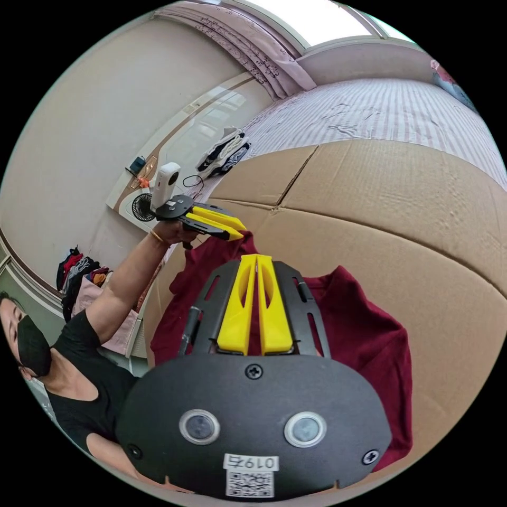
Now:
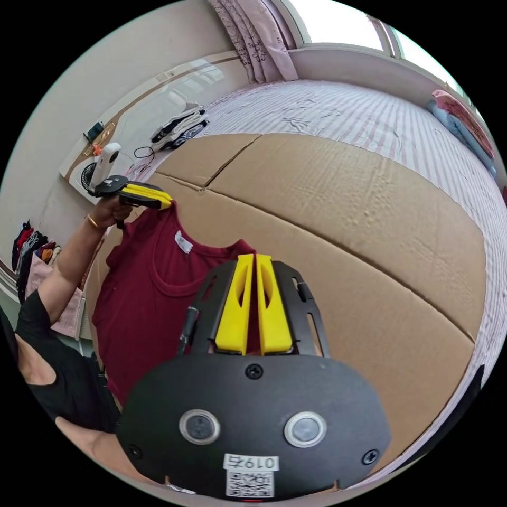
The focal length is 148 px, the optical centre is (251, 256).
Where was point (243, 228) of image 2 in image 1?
[341, 245]
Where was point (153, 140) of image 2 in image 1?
[200, 169]
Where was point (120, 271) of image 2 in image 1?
[186, 299]
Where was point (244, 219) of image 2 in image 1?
[340, 235]
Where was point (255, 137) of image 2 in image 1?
[313, 149]
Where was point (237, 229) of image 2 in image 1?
[335, 246]
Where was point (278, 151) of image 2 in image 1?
[346, 159]
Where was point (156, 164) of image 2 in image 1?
[208, 191]
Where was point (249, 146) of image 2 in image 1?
[311, 159]
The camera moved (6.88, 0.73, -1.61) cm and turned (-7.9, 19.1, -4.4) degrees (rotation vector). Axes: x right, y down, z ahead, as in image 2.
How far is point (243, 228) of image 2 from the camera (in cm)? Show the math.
Same point in image 1: (341, 245)
Lens distortion: too large to triangulate
Depth ≈ 21.5 cm
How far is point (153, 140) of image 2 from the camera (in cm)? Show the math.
Same point in image 1: (200, 169)
Lens distortion: too large to triangulate
Depth ≈ 59.6 cm
